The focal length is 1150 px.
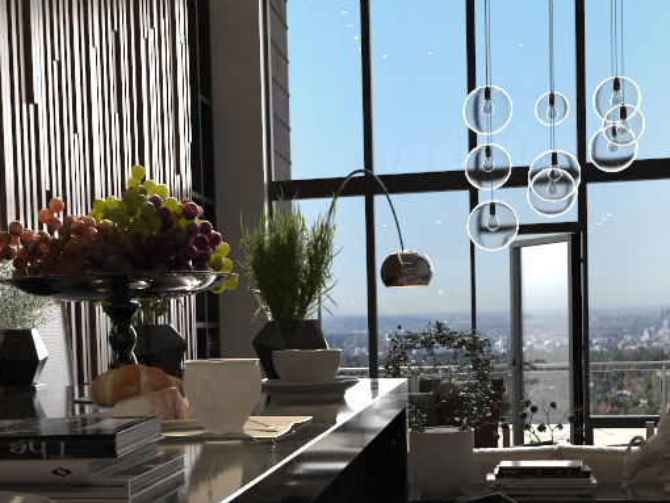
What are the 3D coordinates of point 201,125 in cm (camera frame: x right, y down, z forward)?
(-113, -105, 982)

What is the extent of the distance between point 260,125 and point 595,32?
279 centimetres

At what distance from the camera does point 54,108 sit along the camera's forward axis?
18.7ft

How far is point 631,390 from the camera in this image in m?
9.53

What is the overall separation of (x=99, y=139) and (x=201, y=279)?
192 inches

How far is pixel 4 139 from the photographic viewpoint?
16.5ft

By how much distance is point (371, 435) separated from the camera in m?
1.50

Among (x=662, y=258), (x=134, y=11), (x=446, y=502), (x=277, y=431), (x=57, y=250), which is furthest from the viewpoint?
(x=662, y=258)

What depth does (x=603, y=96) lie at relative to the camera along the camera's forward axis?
5.87 meters

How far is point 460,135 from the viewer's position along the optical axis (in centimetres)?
985

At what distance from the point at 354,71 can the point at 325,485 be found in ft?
29.8

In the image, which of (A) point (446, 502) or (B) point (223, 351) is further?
(B) point (223, 351)

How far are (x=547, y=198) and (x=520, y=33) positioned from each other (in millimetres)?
4486

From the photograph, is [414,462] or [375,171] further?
[375,171]

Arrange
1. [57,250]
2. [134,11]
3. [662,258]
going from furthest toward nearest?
[662,258], [134,11], [57,250]

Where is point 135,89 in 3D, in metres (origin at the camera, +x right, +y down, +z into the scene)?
(-1.22, -0.97, 7.10)

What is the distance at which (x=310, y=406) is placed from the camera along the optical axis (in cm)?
148

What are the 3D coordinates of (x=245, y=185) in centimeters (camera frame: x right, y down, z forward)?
(-76, -54, 978)

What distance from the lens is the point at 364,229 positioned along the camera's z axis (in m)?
9.90

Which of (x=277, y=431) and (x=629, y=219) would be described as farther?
(x=629, y=219)

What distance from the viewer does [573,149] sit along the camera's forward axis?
972cm

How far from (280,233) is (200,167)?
740cm

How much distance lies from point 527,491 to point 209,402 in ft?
9.06
